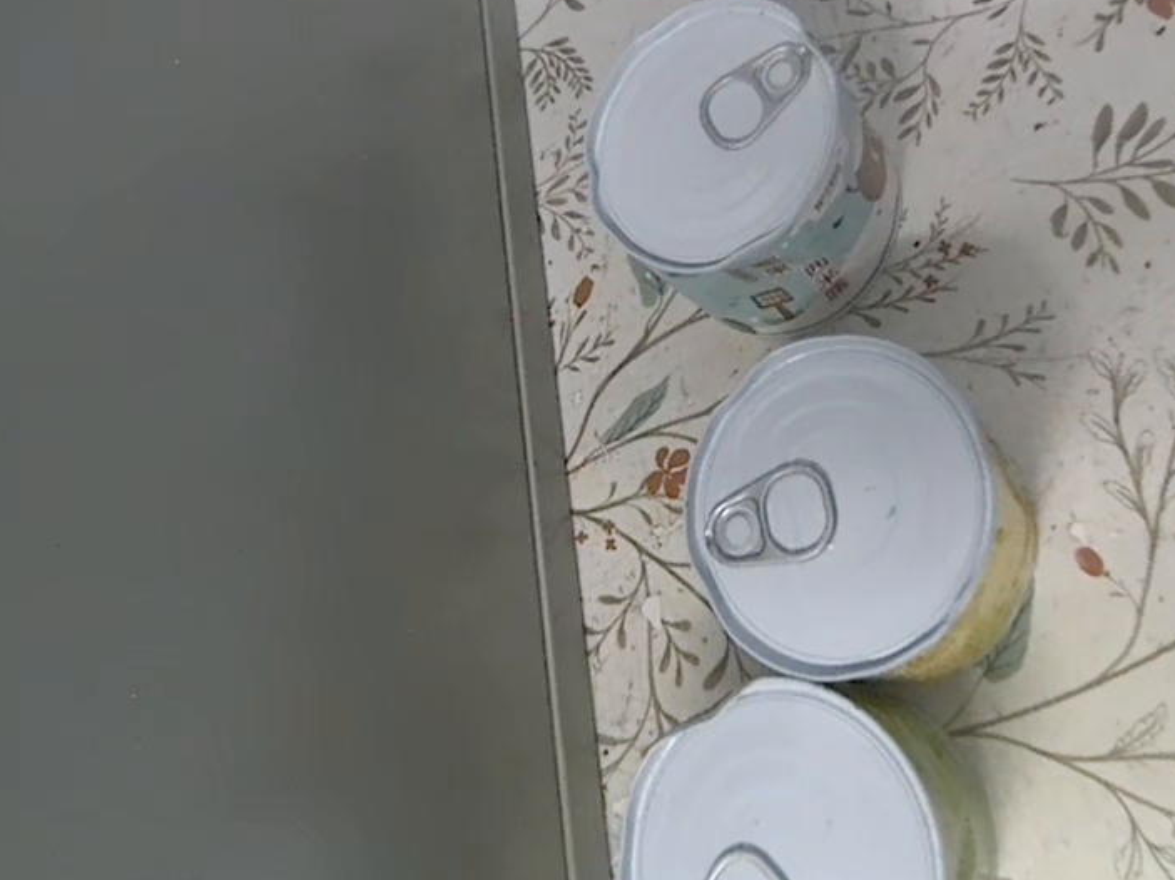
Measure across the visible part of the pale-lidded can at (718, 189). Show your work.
Actual size ≈ 7.1 cm
Opposite edges: (633, 254), (851, 91)
Size in pixels = sqrt((851 - 633)^2 + (254 - 91)^2) = 272 px
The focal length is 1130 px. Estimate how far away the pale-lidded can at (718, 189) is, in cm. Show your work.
Distance from the camera = focal length * actual size / size in pixels = 1130 * 7.1 / 272 = 29.5 cm
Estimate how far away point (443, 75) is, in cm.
37.0
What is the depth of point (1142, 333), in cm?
30.4
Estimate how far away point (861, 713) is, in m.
0.25
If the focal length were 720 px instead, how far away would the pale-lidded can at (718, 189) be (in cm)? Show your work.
Distance from the camera = focal length * actual size / size in pixels = 720 * 7.1 / 272 = 18.8 cm
